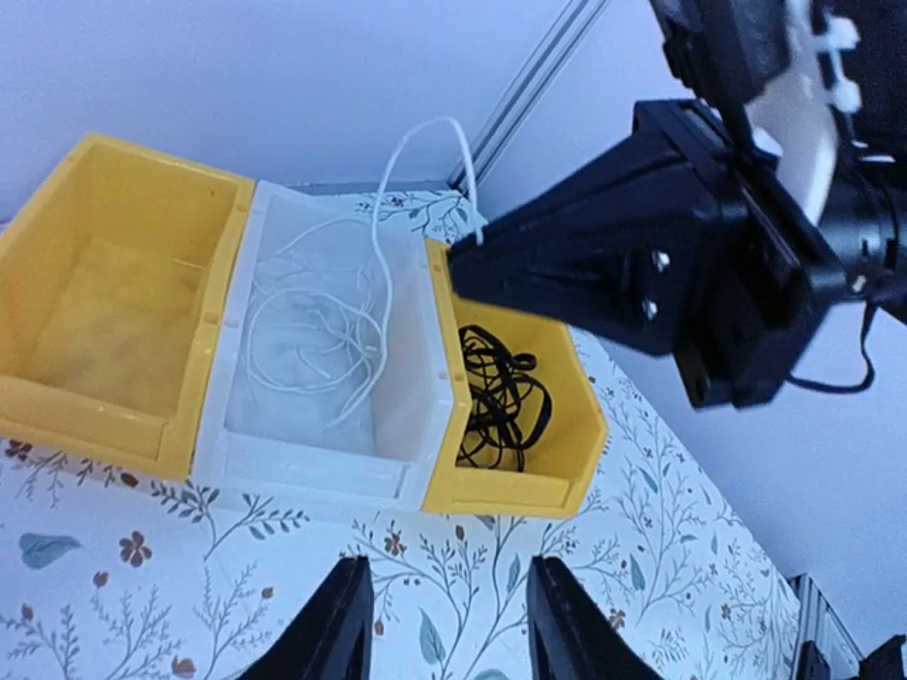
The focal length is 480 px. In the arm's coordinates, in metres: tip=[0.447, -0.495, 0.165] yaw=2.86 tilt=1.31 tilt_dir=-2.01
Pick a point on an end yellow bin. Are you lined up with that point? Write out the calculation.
End yellow bin: pixel (118, 255)
Going straight down, the gripper lands at: (278, 652)
Gap right in the picture: about -0.169 m
Gap up in the picture: about 0.201 m
Picture right, in the arm's axes = (cos(yaw), sin(yaw)) = (cos(2.86), sin(2.86)) = (-0.961, 0.278)
Picture up, in the arm's axes = (-sin(yaw), cos(yaw)) = (-0.278, -0.961)
Move = gap right * picture right + gap up * picture up = -0.169 * (-0.961, 0.278) + 0.201 * (-0.278, -0.961) = (0.107, -0.240) m
Target = tip + move = (0.447, -0.495) + (0.107, -0.240) = (0.554, -0.735) m
Length of the move = sqrt(0.107^2 + (-0.240)^2) = 0.263 m
Lined up (within 0.02 m)? 0.263 >= 0.02, so no
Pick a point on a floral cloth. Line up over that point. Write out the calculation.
Floral cloth: pixel (139, 577)
Going straight down, the gripper lands at: (278, 652)
Gap right in the picture: about -0.072 m
Gap up in the picture: about 0.017 m
Picture right, in the arm's axes = (cos(yaw), sin(yaw)) = (cos(2.86), sin(2.86)) = (-0.961, 0.278)
Picture up, in the arm's axes = (-sin(yaw), cos(yaw)) = (-0.278, -0.961)
Move = gap right * picture right + gap up * picture up = -0.072 * (-0.961, 0.278) + 0.017 * (-0.278, -0.961) = (0.064, -0.036) m
Target = tip + move = (0.447, -0.495) + (0.064, -0.036) = (0.511, -0.531) m
Length of the move = sqrt(0.064^2 + (-0.036)^2) = 0.073 m
Already lined up (within 0.02 m)? 0.073 >= 0.02, so no
